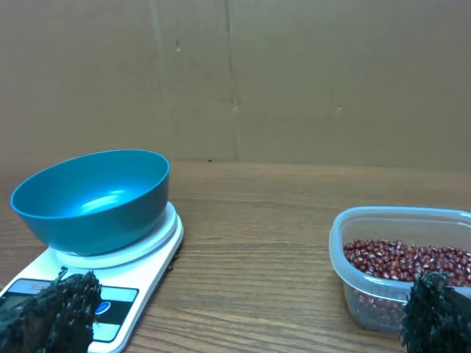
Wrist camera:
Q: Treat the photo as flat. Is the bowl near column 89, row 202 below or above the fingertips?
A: Above
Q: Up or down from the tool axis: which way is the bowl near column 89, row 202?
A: Down
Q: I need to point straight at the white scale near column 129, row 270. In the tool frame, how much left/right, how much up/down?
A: Left 0.138 meters / down 0.163 meters
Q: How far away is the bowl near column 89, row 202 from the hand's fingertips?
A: 0.400 meters
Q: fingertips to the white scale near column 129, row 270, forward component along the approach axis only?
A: 0.195 meters
